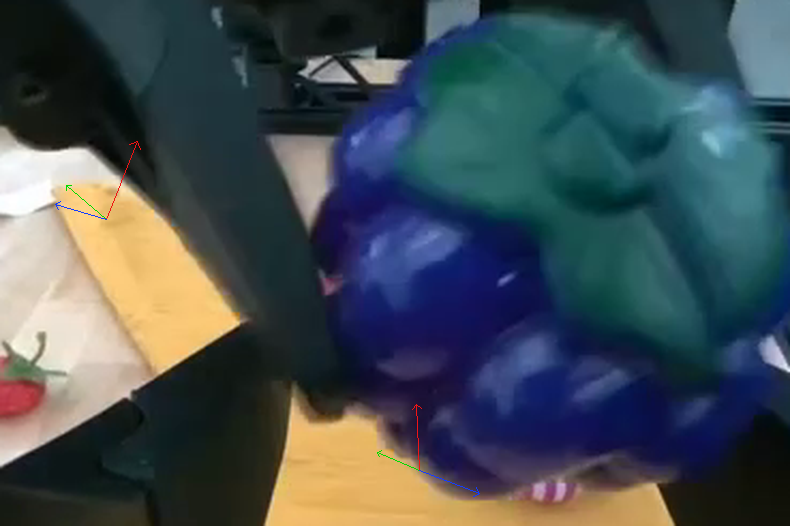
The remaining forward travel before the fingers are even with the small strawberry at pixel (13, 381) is 217 millimetres.
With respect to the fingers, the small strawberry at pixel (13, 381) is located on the left.
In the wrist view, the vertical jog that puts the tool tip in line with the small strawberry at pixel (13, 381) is 148 millimetres down.
